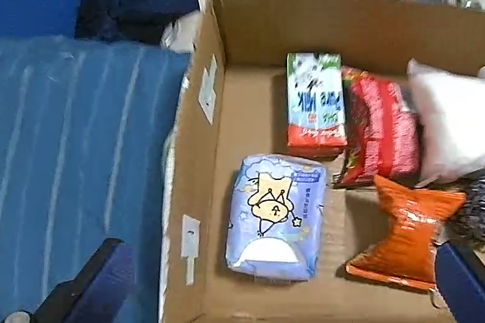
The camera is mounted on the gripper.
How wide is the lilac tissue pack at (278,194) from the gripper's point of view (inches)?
It's about 2.7 in across.
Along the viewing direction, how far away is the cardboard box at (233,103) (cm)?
33.9 cm or so.
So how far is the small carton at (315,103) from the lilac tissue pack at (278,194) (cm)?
Approximately 8.0 cm.
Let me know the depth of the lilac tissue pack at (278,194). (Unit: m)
The camera is 0.282 m from the lilac tissue pack at (278,194).
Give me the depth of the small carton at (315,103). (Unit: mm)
It's 305 mm away.
